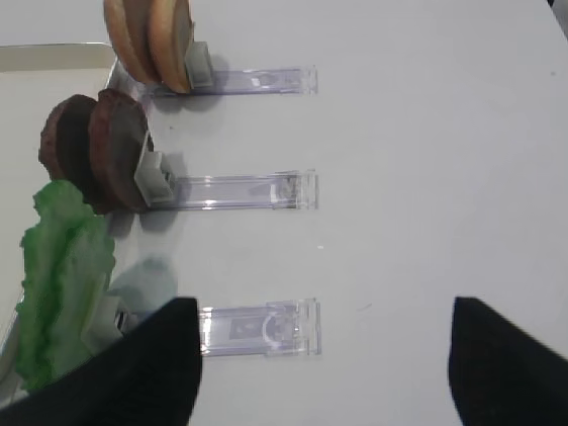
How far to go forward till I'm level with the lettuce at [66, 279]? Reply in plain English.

Close to 105 mm.

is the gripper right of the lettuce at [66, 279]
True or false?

true

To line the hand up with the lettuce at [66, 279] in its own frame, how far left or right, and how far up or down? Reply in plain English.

It's 121 mm to the left and 41 mm down in the gripper's frame.

